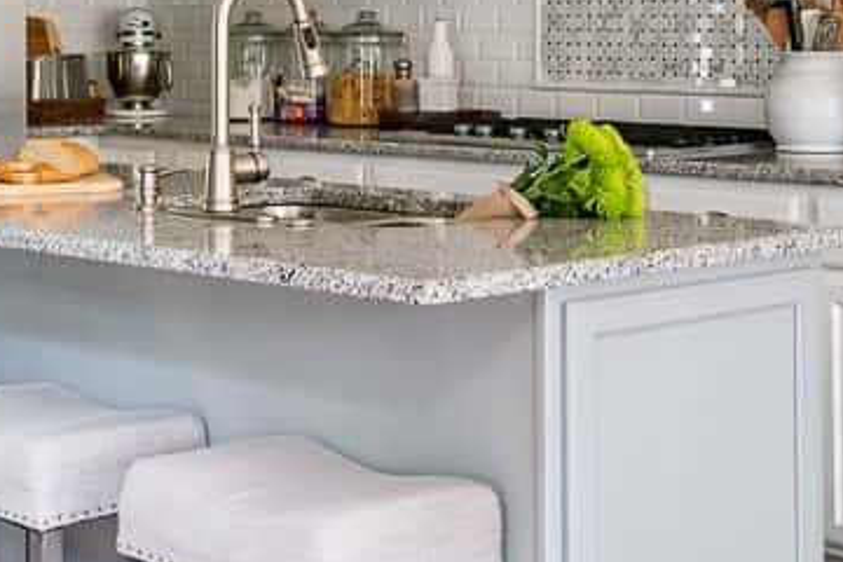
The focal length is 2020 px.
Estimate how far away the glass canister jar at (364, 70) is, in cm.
587.9
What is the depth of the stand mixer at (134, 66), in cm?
622.7
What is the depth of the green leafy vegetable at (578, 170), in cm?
307.8
